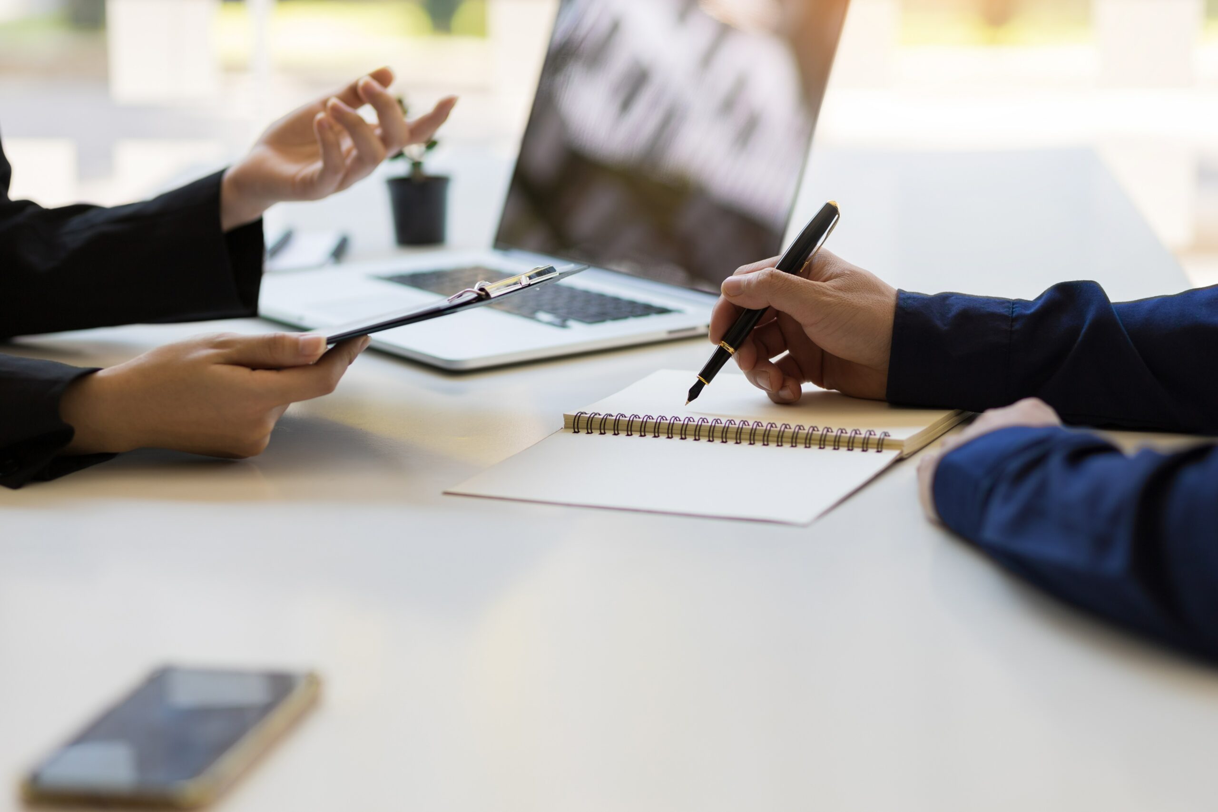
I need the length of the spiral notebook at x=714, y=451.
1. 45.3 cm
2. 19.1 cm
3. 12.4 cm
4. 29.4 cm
4
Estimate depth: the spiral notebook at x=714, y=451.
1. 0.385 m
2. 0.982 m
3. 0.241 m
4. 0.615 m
2
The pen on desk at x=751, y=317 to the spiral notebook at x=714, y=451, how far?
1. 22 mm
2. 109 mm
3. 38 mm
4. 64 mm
2
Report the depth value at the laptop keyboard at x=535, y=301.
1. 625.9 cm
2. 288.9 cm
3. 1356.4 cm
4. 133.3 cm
4
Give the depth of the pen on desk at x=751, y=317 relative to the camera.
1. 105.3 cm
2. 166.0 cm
1
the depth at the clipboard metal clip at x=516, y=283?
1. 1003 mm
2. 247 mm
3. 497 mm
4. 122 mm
1
